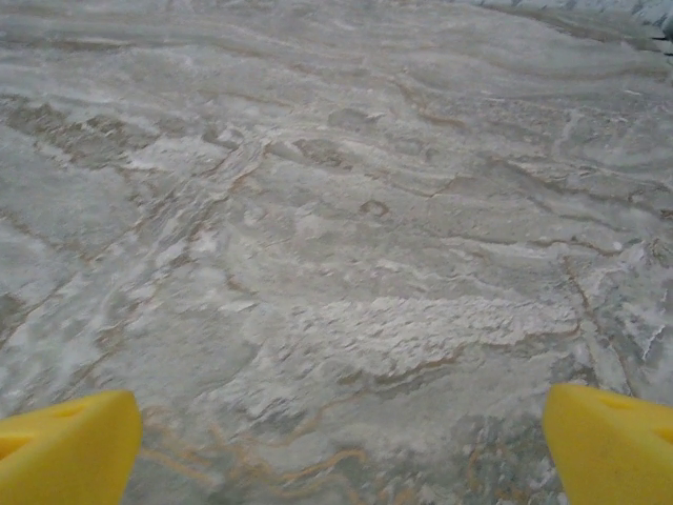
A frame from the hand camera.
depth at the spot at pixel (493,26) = 35.1 centimetres.
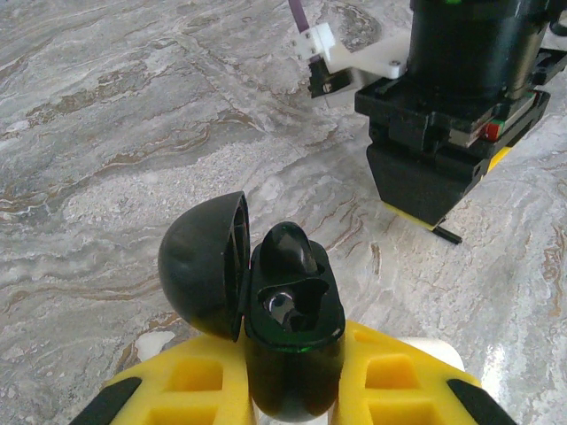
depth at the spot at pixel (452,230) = 25.2 centimetres.
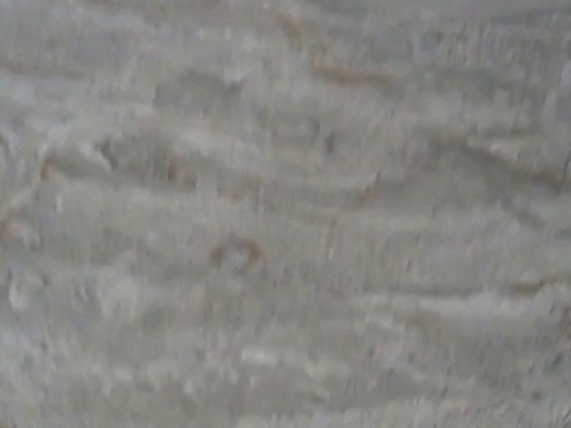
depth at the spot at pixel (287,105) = 25.3 centimetres.
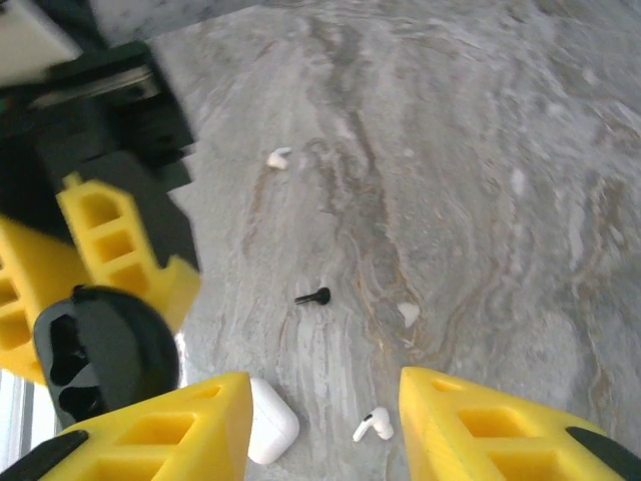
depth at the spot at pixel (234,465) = 7.9 centimetres.
